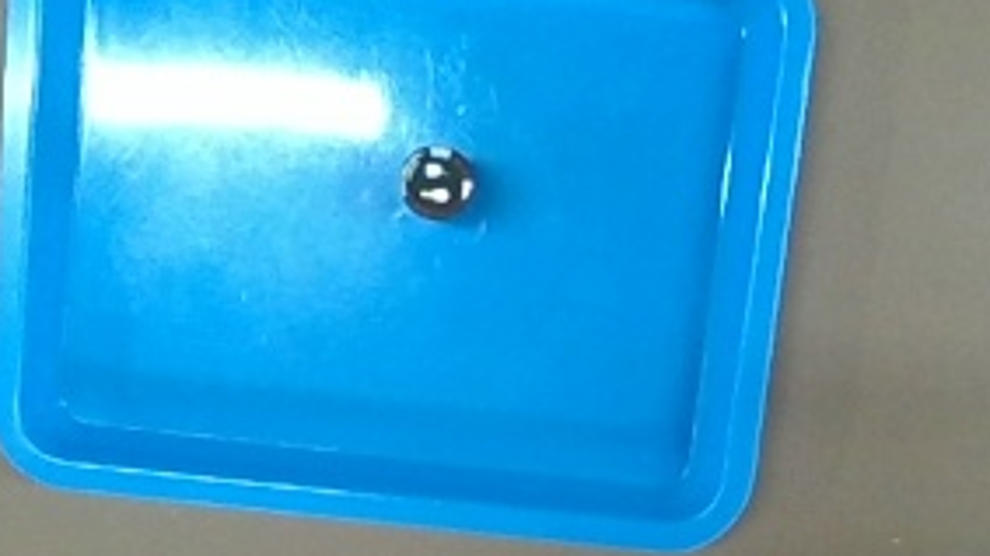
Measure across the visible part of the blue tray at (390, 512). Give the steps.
Real size ≈ 33.5 cm
Edges: (2, 165), (789, 246)
Size in the image = √((789 - 2)² + (246 - 165)²) = 791 px
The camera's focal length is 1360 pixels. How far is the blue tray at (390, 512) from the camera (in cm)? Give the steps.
Depth = focal length · real size / size in the image = 1360 · 33.5 / 791 = 57.6 cm
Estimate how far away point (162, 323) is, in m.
0.602
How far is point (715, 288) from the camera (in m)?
0.611
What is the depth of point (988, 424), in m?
0.632
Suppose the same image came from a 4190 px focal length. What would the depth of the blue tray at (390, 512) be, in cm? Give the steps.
Depth = focal length · real size / size in the image = 4190 · 33.5 / 791 = 177.5 cm
